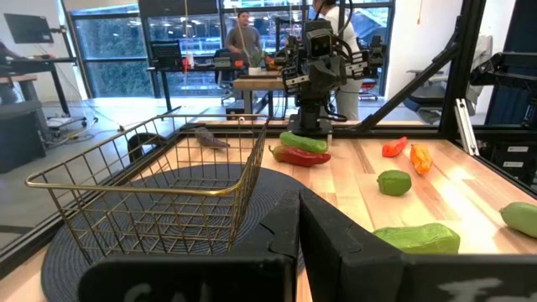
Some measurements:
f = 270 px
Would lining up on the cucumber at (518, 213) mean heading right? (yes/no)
yes
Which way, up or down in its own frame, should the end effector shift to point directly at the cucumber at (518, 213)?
down
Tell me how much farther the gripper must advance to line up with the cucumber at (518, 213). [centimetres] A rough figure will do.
21 cm
